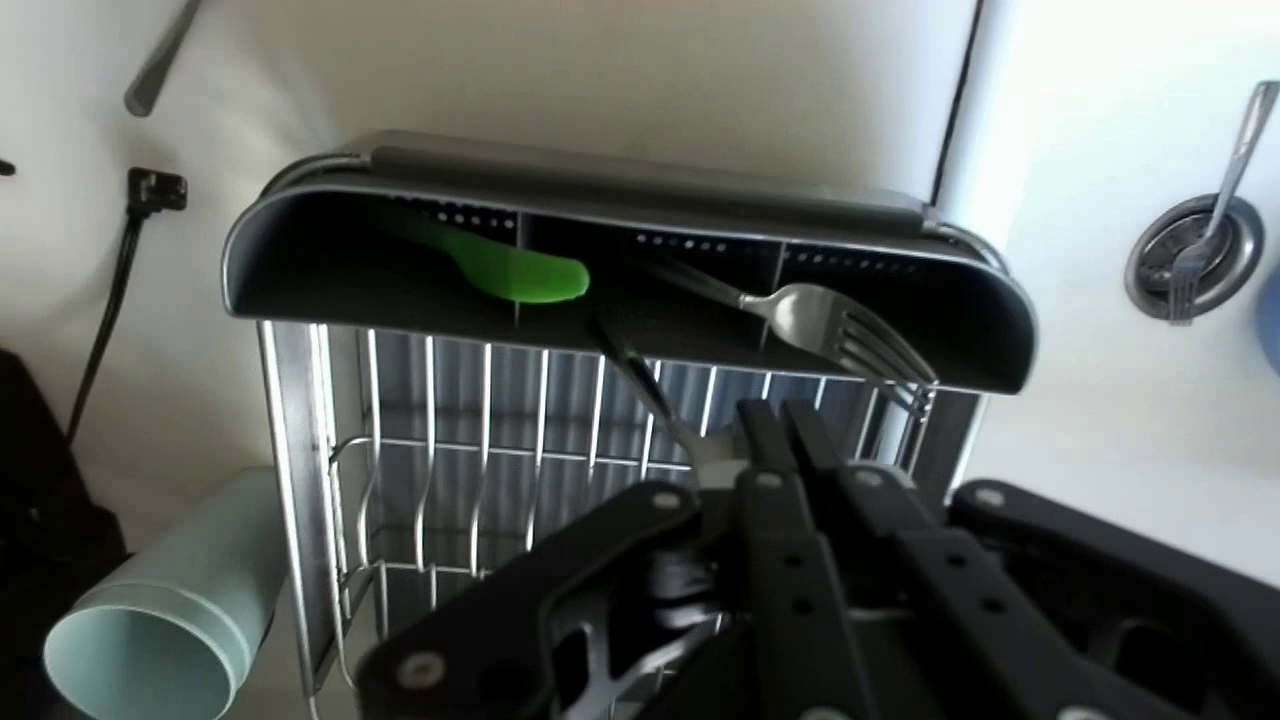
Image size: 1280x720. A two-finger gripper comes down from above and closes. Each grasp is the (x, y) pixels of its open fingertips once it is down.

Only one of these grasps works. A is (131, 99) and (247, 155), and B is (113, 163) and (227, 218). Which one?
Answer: B

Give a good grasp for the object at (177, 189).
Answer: [[143, 140], [195, 224]]

